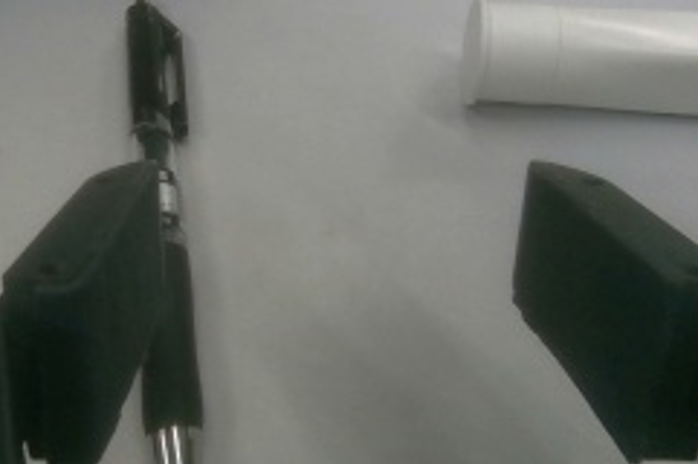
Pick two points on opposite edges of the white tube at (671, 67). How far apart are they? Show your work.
Actual size ≈ 2.3 cm
Edges: (670, 110), (674, 11)
Size in pixels = √((674 − 670)² + (110 − 11)²) = 99 px
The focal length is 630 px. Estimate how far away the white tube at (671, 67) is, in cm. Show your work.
Distance from the camera = focal length × actual size ÷ size in pixels = 630 × 2.3 ÷ 99 = 14.6 cm
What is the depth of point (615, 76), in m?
0.149
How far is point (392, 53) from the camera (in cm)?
18.1
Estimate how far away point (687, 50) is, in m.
0.144
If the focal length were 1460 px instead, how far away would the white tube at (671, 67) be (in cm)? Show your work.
Distance from the camera = focal length × actual size ÷ size in pixels = 1460 × 2.3 ÷ 99 = 33.9 cm
